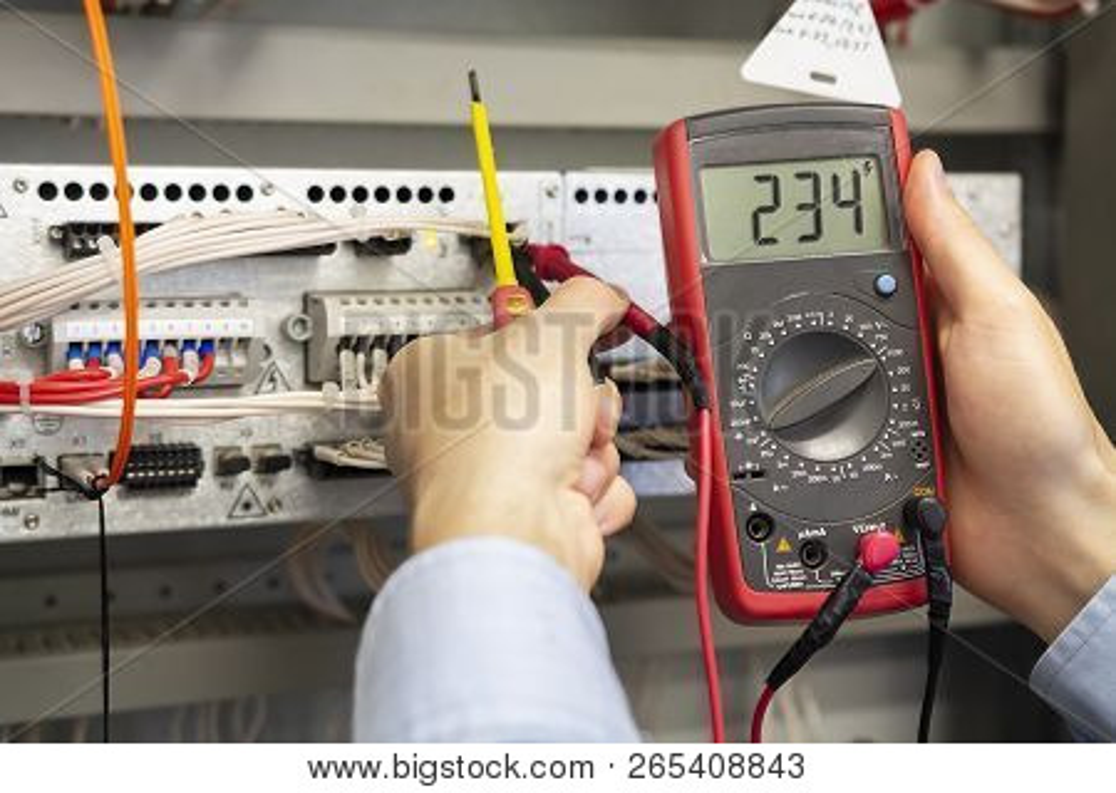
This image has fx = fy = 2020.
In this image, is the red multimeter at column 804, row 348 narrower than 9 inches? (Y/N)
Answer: Y.
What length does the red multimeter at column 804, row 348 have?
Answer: Approx. 7.9 inches.
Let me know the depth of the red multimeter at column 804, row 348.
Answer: Approx. 32.4 inches.
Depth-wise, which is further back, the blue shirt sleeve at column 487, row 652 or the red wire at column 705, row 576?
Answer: The red wire.
